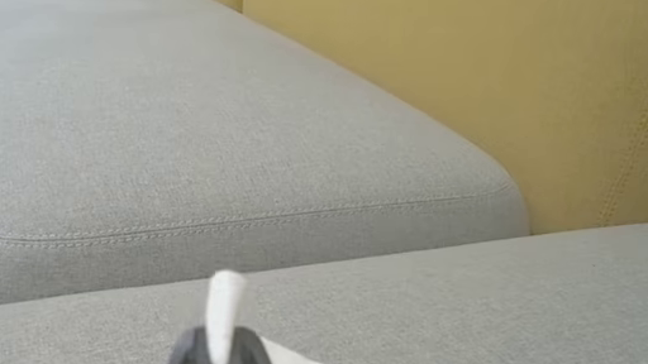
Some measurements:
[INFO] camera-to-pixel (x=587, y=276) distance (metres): 0.392
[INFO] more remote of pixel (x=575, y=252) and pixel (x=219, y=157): pixel (x=219, y=157)
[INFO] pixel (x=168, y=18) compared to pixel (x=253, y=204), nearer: pixel (x=253, y=204)
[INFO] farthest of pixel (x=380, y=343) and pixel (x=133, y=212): pixel (x=133, y=212)
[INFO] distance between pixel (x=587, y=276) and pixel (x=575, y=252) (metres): 0.037
